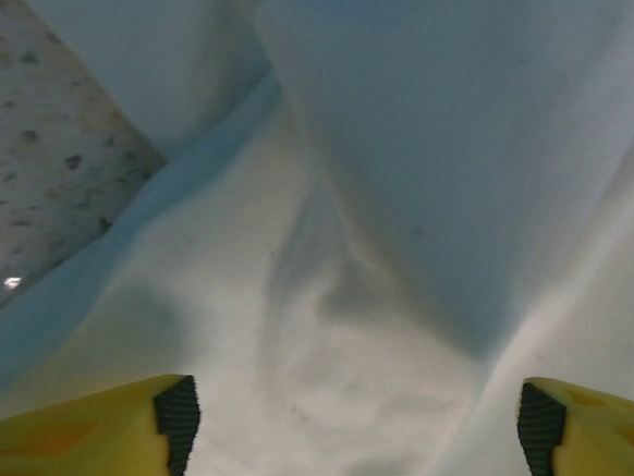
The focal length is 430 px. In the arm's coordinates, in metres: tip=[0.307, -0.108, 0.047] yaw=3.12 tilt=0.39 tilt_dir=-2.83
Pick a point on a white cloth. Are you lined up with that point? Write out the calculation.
White cloth: at (344, 272)
Going straight down, the gripper lands at: (312, 322)
Gap right in the image ≈ 0.010 m
Gap up in the image ≈ 0.015 m
Image right, in the arm's axes = (cos(yaw), sin(yaw)) = (cos(3.12), sin(3.12)) = (-1.000, 0.022)
Image up, in the arm's axes = (-sin(yaw), cos(yaw)) = (-0.022, -1.000)
Move = gap right · image right + gap up · image up = 0.010 · (-1.000, 0.022) + 0.015 · (-0.022, -1.000) = (-0.010, -0.015) m
New position = tip + move = (0.307, -0.108) + (-0.010, -0.015) = (0.297, -0.123) m
Distance to move = √((-0.010)² + (-0.015)²) = 0.018 m
Lined up (within 0.02 m)? 0.018 < 0.02, so yes
